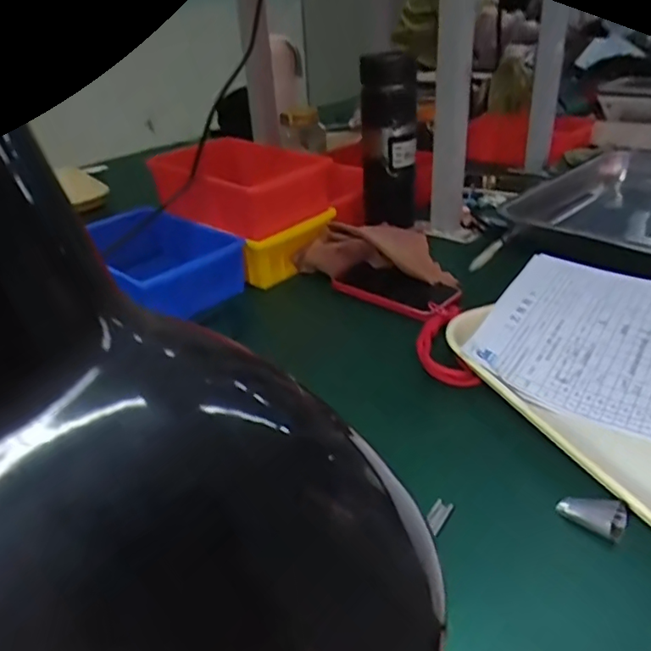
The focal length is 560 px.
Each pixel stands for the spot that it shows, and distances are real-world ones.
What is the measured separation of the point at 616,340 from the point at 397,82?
352 mm

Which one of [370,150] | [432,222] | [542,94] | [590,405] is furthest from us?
[542,94]

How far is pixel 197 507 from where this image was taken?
0.085 m

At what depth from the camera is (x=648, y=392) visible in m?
0.419

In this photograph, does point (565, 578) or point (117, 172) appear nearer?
point (565, 578)

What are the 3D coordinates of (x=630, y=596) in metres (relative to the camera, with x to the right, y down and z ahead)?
(0.218, 0.194, 0.404)

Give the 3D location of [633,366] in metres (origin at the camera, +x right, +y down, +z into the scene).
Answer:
(0.244, 0.033, 0.446)

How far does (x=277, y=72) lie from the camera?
0.972 metres

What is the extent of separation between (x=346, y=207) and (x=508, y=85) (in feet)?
1.491

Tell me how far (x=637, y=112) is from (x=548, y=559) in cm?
87.4

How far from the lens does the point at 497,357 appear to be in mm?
464

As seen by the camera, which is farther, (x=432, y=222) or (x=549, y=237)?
(x=432, y=222)

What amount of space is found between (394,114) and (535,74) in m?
0.382

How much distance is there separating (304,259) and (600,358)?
33.1 cm

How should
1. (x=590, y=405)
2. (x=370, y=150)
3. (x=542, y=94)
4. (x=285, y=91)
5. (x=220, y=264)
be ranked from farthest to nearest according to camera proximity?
(x=285, y=91)
(x=542, y=94)
(x=370, y=150)
(x=220, y=264)
(x=590, y=405)

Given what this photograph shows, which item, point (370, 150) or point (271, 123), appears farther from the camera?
point (271, 123)

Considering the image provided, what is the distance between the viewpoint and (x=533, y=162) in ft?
3.037

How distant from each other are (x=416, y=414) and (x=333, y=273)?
0.691 feet

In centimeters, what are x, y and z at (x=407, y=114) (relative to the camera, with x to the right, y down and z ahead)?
(9.1, -23.6, 62.9)

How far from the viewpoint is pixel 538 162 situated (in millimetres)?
934

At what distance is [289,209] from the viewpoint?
2.218 ft

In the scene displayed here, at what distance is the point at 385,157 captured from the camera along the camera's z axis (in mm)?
647

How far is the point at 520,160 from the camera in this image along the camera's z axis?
0.923 m
